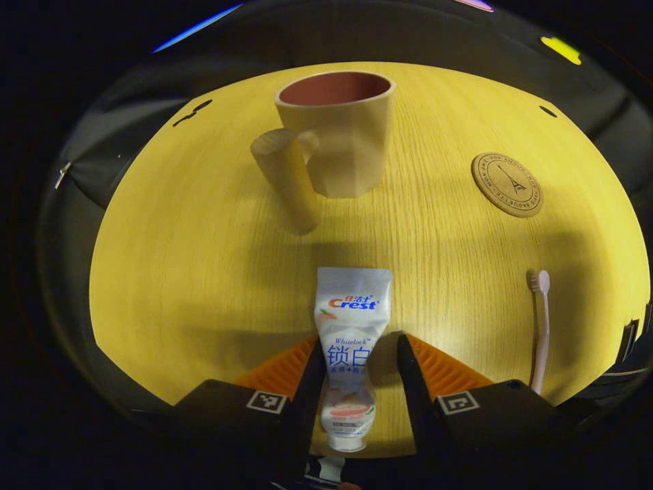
Is the round cork coaster at column 507, row 184 nearer the camera than the spot at pixel column 226, row 150 is?
[A] No
[B] Yes
Answer:
B
Is the spot at pixel column 414, row 209 nearer the camera than the spot at pixel column 229, row 167 is?
[A] Yes
[B] No
Answer:
A
Is the spot at pixel column 315, row 404 nearer the camera than the wooden desktop at column 202, row 272 is?
[A] No
[B] Yes
Answer:
B
Is the spot at pixel column 386, row 240 nearer the camera than the spot at pixel column 438, row 380 is?
[A] Yes
[B] No
Answer:
B
Estimate the distance between the camera and the spot at pixel column 517, row 361.
[A] 10.5 centimetres
[B] 5.0 centimetres
Answer:
A
I need the actual distance from the wooden desktop at column 202, row 272 to the round cork coaster at column 507, row 184, not the on-screen one.
[A] 9.8 centimetres
[B] 55.2 centimetres
[C] 31.1 centimetres
[D] 17.5 centimetres
Answer:
C
